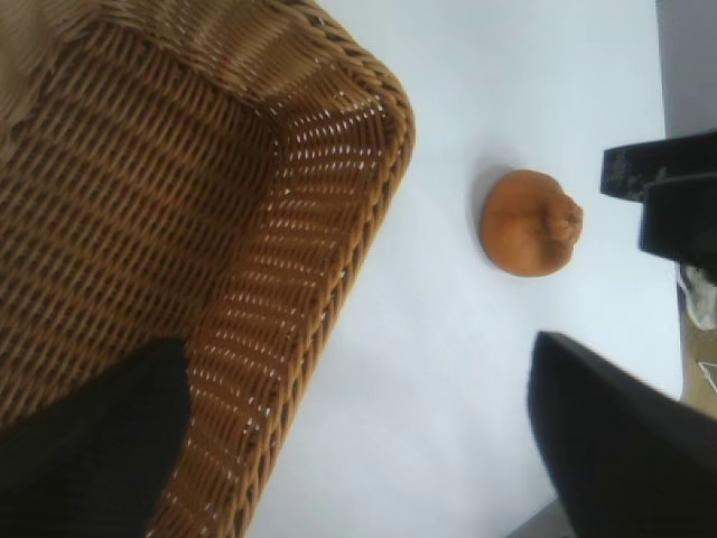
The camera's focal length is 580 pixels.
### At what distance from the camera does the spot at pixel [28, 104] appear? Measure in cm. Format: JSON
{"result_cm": 27.3}

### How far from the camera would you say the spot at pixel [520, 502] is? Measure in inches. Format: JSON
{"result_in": 20.3}

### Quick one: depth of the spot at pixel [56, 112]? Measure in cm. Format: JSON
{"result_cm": 28.3}

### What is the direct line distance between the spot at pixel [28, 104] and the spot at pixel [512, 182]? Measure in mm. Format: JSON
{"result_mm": 333}

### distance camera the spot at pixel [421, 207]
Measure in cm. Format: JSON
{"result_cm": 43.1}

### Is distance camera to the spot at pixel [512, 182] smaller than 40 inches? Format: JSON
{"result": true}

